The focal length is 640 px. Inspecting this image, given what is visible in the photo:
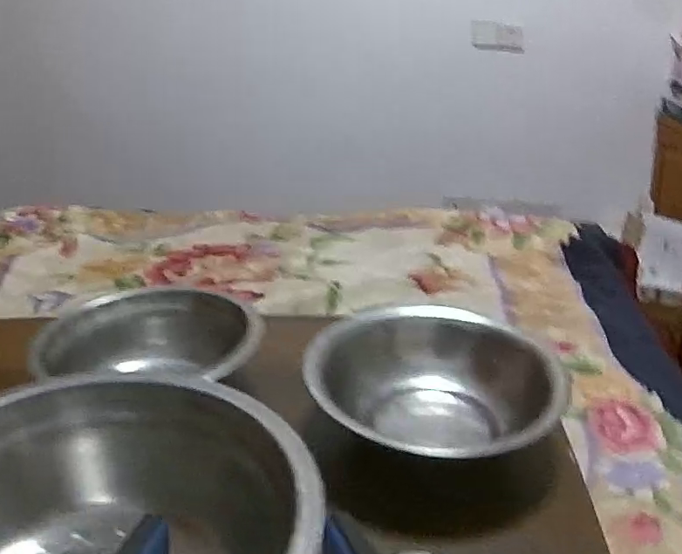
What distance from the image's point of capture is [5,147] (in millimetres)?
2128

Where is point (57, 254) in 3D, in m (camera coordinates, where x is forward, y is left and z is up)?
(1.281, 0.594, 0.061)

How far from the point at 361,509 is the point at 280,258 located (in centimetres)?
102.7

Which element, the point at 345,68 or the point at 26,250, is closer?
the point at 26,250

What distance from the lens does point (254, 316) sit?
1.134 ft

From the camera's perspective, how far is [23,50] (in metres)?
1.992

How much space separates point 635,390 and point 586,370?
3.15 inches

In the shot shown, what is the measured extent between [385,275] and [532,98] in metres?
1.153

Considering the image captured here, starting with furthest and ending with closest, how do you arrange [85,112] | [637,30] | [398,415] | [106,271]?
1. [85,112]
2. [637,30]
3. [106,271]
4. [398,415]

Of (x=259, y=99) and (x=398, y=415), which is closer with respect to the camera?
(x=398, y=415)

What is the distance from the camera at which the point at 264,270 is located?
1.215 metres

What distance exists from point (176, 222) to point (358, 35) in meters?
0.931

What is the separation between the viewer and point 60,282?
1172mm

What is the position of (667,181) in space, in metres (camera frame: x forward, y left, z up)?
(1.936, -1.084, 0.350)

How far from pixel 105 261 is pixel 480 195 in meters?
1.318

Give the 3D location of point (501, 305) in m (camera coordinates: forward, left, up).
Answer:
(1.077, -0.274, -0.043)

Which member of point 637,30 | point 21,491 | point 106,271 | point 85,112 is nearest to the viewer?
point 21,491

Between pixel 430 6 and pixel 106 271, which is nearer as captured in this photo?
pixel 106 271

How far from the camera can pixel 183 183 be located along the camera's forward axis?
2.171 meters

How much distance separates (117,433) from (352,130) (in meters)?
1.946

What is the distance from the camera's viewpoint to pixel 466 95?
2.024 m

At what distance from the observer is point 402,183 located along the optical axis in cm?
214.5

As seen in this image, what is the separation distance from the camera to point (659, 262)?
71.65 inches
